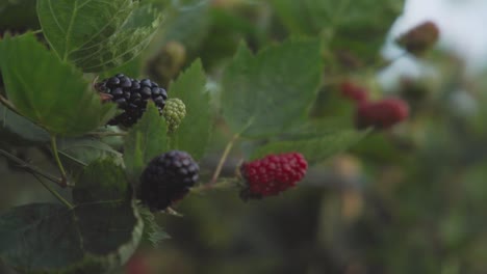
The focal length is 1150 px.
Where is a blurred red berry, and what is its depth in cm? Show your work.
Position in the image: (273, 174)
Opposite edges: (241, 192), (306, 162)
Apparent size = √((306 - 241)² + (192 - 162)²) = 72 px
True size ≈ 2.3 cm
Distance = focal length × true size / apparent size = 1150 × 2.3 / 72 = 36.7 cm
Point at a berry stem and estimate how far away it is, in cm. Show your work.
Position in the image: (223, 160)
Opposite edges: (208, 187), (236, 134)
Apparent size = √((236 - 208)² + (187 - 134)²) = 60 px
True size ≈ 2.1 cm
Distance = focal length × true size / apparent size = 1150 × 2.1 / 60 = 40.2 cm
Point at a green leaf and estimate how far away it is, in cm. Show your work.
Position in the image: (314, 145)
Opposite edges: (252, 154), (366, 134)
Apparent size = √((366 - 252)² + (154 - 134)²) = 116 px
True size ≈ 3.9 cm
Distance = focal length × true size / apparent size = 1150 × 3.9 / 116 = 38.7 cm
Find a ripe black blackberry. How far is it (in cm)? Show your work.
Position in the image: (131, 97)
Opposite edges: (95, 87), (164, 102)
Apparent size = √((164 - 95)² + (102 - 87)²) = 71 px
True size ≈ 2.1 cm
Distance = focal length × true size / apparent size = 1150 × 2.1 / 71 = 34.0 cm
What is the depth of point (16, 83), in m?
0.316
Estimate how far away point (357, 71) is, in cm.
53.0
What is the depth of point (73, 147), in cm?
34.4
